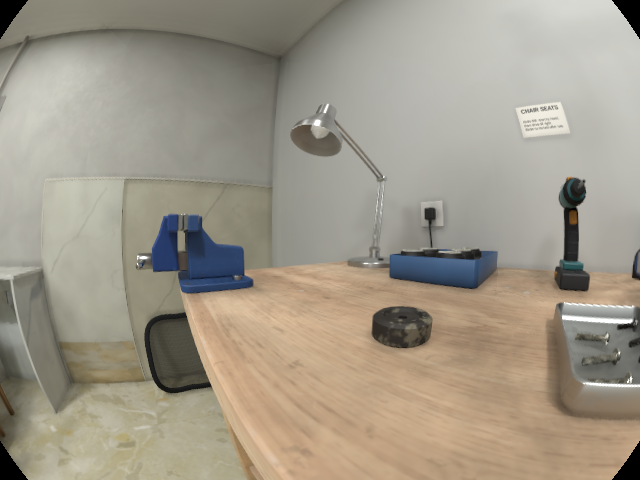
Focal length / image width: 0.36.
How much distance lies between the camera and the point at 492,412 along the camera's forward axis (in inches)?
2.68

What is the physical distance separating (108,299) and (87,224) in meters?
0.47

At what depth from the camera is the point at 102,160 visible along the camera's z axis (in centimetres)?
87.4

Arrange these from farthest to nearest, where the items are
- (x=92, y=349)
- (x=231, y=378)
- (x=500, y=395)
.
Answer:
1. (x=92, y=349)
2. (x=231, y=378)
3. (x=500, y=395)

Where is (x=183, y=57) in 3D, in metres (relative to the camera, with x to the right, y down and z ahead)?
(-1.023, -1.368, 1.095)

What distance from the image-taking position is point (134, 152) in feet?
3.31

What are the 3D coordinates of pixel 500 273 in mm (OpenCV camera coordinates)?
(431, 80, 420)

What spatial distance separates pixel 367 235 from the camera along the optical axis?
0.93 m

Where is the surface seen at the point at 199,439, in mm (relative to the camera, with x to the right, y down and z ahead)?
(-579, 958, 682)

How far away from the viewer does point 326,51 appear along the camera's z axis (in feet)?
3.60

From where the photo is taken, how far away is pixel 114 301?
94.1 centimetres

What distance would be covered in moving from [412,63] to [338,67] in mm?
507

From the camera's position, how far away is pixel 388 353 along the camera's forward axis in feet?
0.50

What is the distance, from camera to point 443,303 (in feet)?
0.86

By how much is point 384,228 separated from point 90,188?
5.362 feet

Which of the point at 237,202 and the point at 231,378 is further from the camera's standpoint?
the point at 237,202

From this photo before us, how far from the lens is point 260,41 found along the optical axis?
134.3cm

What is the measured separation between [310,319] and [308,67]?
163.2 centimetres

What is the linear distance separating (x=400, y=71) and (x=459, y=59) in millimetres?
269

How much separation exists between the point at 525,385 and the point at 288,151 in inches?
61.42

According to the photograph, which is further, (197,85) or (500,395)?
(197,85)

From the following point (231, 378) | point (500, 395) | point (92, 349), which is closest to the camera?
point (500, 395)

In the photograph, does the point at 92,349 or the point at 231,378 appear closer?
the point at 231,378
